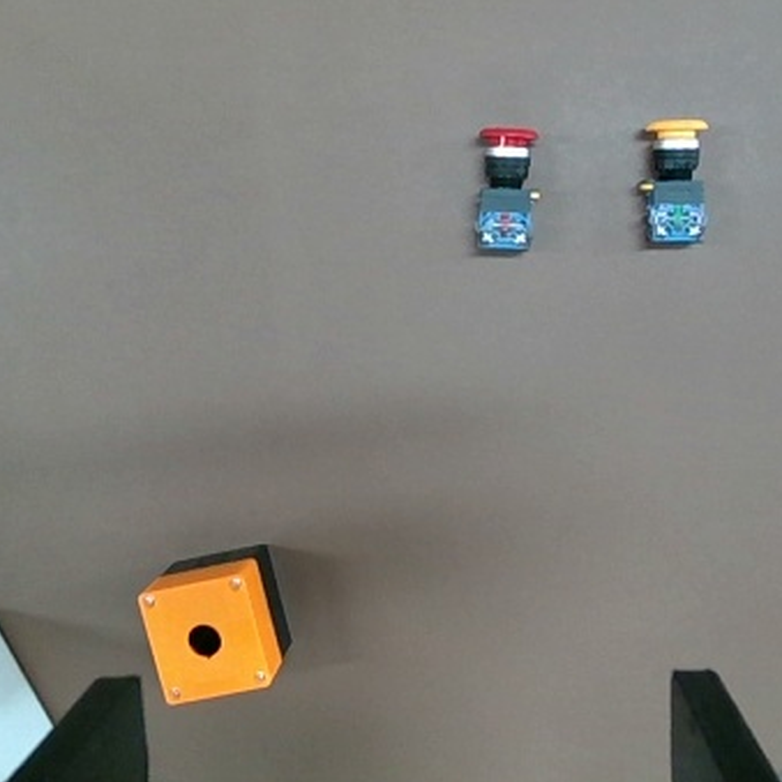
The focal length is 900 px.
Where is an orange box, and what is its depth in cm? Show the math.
Location: (213, 612)
Edge pixels: (150, 642), (282, 610)
Apparent size = sqrt((282 - 150)^2 + (642 - 610)^2) = 136 px
Actual size ≈ 8.6 cm
Distance = focal length * actual size / apparent size = 900 * 8.6 / 136 = 56.9 cm
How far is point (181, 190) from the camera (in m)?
0.600
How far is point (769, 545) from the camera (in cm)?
61.7
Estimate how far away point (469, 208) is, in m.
0.595
